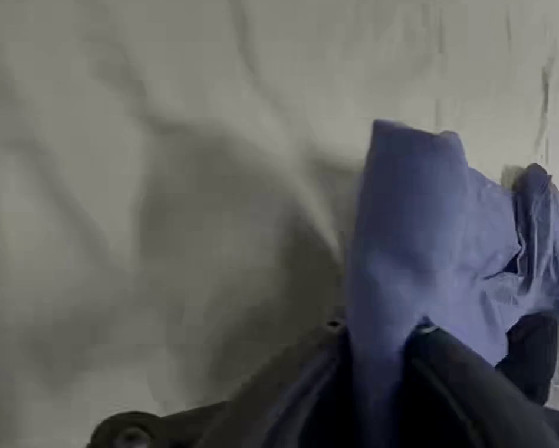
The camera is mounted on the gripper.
depth margin the point at (533, 58) over the point at (344, 203) (inches): 6
estimated 3D distance, the point at (292, 48) to the point at (138, 382) (inches): 7
the point at (115, 119) range from camera (inches): 5
